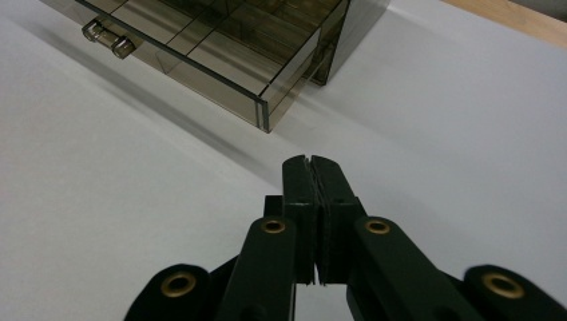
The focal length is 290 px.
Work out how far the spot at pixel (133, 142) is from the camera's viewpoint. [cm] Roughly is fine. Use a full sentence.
The camera sees the spot at pixel (133, 142) at a depth of 19 cm.
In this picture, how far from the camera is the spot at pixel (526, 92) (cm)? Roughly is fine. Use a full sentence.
From where the picture was taken, the spot at pixel (526, 92) is about 24 cm away.
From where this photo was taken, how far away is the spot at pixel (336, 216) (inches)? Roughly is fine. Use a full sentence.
The z-distance from the camera to the spot at pixel (336, 216) is 3 in.
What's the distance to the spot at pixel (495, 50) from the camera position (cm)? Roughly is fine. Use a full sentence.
From where the picture was taken, the spot at pixel (495, 50) is about 27 cm away.
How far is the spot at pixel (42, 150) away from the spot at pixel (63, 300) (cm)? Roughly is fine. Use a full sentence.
The direct distance between the spot at pixel (42, 150) and the spot at pixel (63, 300) works out to 10 cm.
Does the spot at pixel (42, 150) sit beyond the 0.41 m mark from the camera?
no
